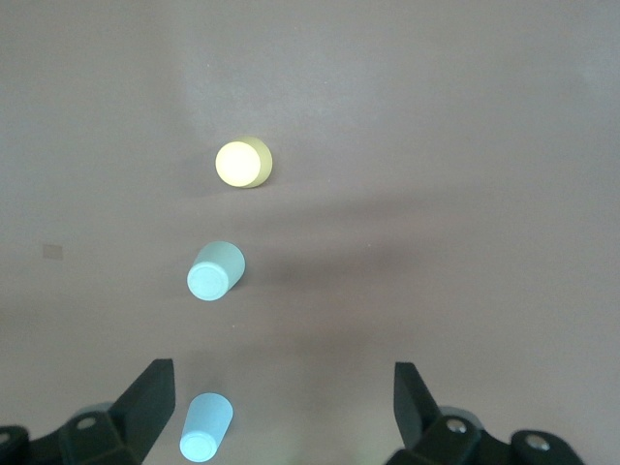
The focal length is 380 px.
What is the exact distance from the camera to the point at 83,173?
1.811 feet

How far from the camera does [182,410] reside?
64.4 centimetres

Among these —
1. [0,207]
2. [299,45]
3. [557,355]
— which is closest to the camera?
[299,45]

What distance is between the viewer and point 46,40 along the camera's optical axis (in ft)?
1.676

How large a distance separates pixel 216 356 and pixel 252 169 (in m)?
0.331

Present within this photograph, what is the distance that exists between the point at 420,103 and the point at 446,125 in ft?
0.163

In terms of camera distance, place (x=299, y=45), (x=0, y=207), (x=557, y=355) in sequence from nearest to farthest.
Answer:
(x=299, y=45) < (x=0, y=207) < (x=557, y=355)

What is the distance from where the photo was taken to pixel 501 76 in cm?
53.1

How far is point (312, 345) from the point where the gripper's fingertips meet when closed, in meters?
0.473

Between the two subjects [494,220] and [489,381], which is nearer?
[494,220]

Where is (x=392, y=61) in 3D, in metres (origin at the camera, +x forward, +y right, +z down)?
(0.525, 0.113, -0.243)

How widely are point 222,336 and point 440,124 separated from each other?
47.4 centimetres

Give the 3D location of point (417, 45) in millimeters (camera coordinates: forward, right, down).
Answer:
(521, 146, -264)

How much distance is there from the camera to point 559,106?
54.2 centimetres

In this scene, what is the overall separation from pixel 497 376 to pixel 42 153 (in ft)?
2.644

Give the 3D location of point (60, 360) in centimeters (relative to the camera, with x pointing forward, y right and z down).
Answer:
(61.8, -42.0, 21.1)

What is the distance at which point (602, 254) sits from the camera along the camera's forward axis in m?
0.593

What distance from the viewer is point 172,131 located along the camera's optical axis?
541 mm

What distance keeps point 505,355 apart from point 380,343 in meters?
0.215

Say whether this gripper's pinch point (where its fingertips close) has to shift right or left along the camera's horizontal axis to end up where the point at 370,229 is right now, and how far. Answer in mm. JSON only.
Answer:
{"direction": "right", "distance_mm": 100}

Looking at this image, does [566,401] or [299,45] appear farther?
[566,401]

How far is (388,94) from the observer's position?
0.535 meters

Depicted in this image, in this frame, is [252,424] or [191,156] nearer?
[191,156]

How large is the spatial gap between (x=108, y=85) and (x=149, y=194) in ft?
0.527

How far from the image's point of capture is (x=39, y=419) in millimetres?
642

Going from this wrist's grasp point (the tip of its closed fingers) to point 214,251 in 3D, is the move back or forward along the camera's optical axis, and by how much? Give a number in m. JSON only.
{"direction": "forward", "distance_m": 0.377}

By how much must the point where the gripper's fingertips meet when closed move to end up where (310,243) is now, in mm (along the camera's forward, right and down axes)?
(418, 8, -45)
